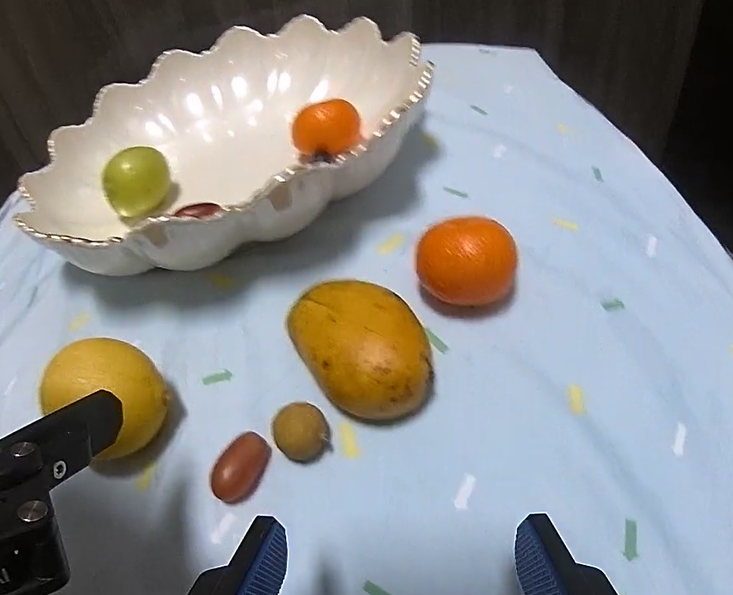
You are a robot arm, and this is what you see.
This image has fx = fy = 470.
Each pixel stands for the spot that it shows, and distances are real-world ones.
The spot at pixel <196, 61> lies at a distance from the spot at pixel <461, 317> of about 337 millimetres.
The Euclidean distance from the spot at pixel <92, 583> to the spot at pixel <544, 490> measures 196 millimetres.
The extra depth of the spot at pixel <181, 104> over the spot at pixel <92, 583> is 217 millimetres.
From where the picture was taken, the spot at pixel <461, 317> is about 217 millimetres away.
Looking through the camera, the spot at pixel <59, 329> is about 253 millimetres away.
